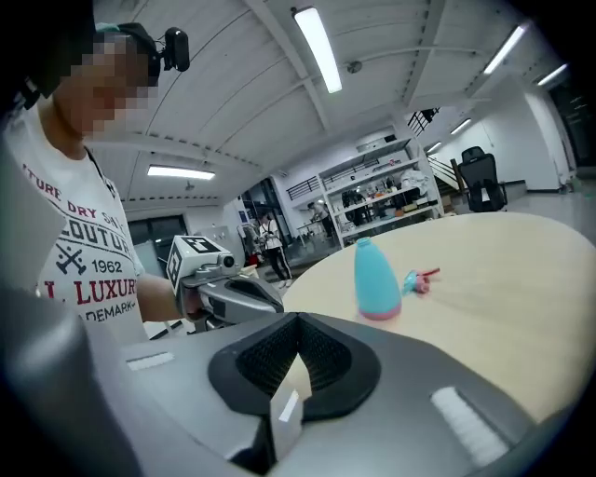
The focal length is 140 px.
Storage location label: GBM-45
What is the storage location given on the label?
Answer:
The storage location is GBM-45.
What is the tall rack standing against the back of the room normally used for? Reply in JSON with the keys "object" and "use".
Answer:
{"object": "shelving rack", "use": "storing and organising items"}
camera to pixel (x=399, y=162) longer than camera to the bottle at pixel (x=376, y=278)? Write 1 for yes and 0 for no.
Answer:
1
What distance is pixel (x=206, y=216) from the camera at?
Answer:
12.1 feet
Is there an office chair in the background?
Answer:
Yes, there is a black office chair in the background.
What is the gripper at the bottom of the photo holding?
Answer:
The gripper doesn't appear to be holding anything.
